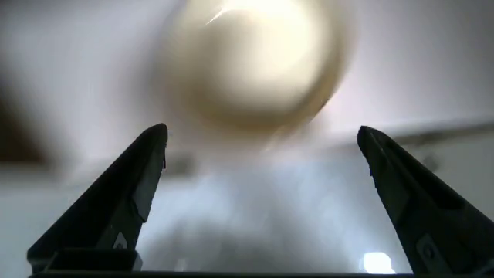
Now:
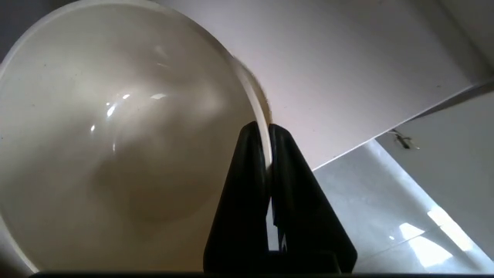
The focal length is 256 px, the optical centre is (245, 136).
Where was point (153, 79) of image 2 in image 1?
out of view
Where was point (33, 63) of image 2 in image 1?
out of view
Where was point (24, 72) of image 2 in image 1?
out of view
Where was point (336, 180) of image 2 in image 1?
[338, 182]
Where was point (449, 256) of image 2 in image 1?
out of view
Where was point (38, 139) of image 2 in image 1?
out of view
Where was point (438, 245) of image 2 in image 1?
out of view
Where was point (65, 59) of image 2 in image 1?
out of view
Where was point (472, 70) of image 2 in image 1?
out of view
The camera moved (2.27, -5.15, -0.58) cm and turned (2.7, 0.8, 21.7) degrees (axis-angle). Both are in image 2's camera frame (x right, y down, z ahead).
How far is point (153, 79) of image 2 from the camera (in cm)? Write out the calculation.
In image 1: out of view, so can't triangulate
Depth by eye ≈ 16.3 cm
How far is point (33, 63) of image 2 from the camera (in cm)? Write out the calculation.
In image 1: out of view, so can't triangulate
Depth by eye ≈ 13.5 cm
